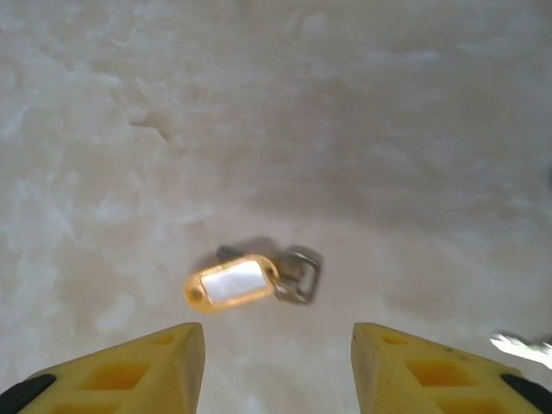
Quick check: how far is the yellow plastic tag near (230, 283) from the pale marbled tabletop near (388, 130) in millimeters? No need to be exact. 107 millimeters
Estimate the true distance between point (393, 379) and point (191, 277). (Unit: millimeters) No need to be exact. 126 millimeters
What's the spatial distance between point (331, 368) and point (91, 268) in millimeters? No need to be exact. 136 millimeters
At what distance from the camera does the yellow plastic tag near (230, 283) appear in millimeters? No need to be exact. 165 millimeters
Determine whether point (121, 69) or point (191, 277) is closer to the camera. point (191, 277)
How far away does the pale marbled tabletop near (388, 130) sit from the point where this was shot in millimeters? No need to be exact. 165 millimeters
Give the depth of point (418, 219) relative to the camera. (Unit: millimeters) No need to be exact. 157 millimeters
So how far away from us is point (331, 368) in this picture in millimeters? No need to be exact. 156 millimeters
